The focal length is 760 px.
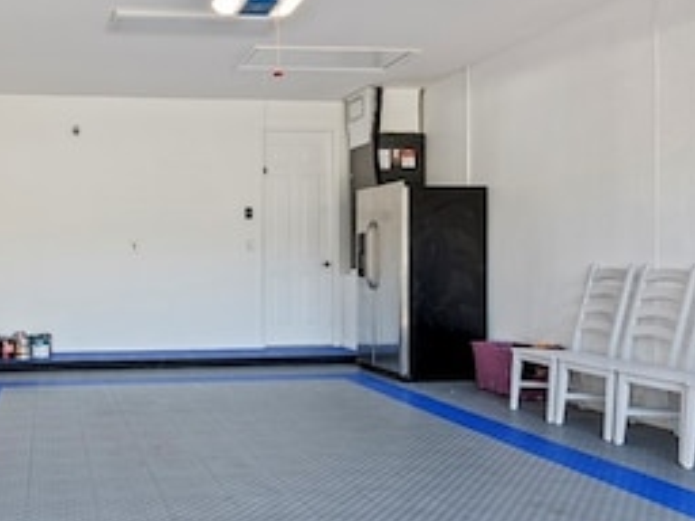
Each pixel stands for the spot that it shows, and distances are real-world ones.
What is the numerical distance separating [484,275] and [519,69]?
1.81 m

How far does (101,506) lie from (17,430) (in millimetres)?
1665

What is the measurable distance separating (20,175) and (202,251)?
214cm

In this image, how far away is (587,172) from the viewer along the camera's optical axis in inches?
247

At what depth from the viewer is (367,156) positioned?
822 centimetres

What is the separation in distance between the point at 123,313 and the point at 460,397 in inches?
143

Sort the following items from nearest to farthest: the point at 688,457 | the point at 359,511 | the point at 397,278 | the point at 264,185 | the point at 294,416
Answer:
the point at 359,511
the point at 688,457
the point at 294,416
the point at 397,278
the point at 264,185

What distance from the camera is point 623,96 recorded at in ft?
19.5

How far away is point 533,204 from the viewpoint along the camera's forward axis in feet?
22.5

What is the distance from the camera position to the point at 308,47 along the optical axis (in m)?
6.32

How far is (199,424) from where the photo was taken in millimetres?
4985

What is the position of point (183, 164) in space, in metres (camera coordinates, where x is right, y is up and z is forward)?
(-1.81, 1.06, 8.17)

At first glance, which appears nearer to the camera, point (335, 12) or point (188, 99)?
point (335, 12)

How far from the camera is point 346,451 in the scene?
4459mm

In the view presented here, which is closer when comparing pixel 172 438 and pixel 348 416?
pixel 172 438

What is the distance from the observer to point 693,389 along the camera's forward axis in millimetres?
4489

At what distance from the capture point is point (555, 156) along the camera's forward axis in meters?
6.60

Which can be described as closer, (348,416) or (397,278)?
(348,416)

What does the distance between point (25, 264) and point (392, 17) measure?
174 inches

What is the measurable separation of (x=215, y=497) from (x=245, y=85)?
5.07 m

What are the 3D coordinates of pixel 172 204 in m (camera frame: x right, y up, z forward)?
(-1.92, 0.61, 8.13)

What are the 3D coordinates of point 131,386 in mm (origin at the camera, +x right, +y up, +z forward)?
(-1870, -1098, 6350)

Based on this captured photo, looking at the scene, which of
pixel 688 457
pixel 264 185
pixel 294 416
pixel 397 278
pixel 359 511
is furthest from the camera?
pixel 264 185
